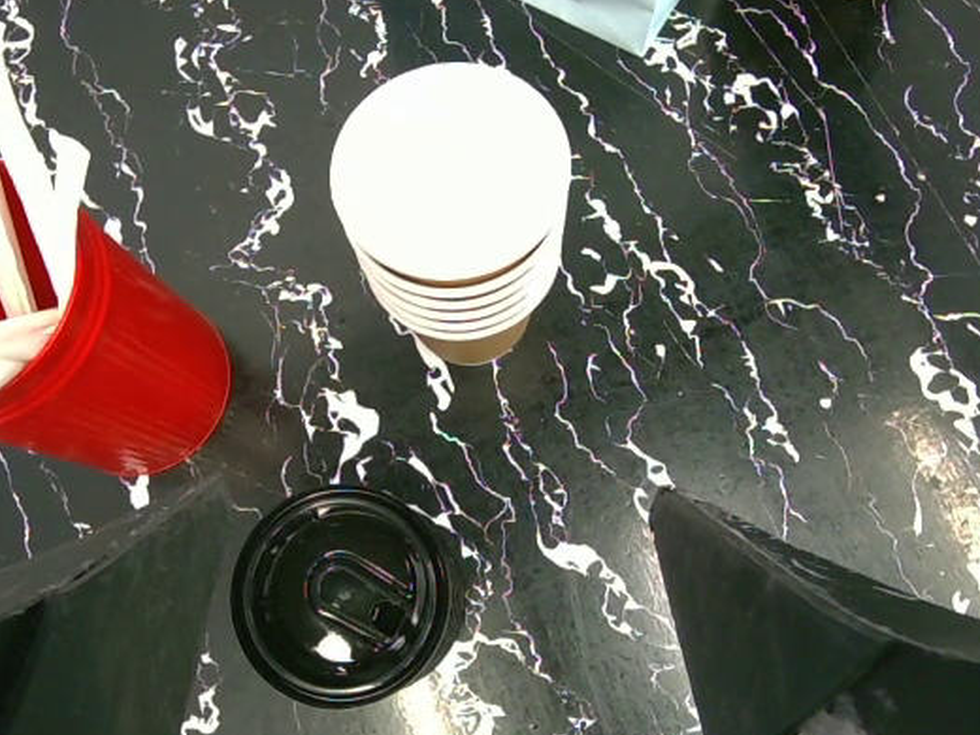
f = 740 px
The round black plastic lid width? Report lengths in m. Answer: 0.088 metres
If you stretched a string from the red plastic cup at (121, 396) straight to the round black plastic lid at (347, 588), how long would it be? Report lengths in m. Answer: 0.130 metres
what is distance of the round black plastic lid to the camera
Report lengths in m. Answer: 0.315 metres
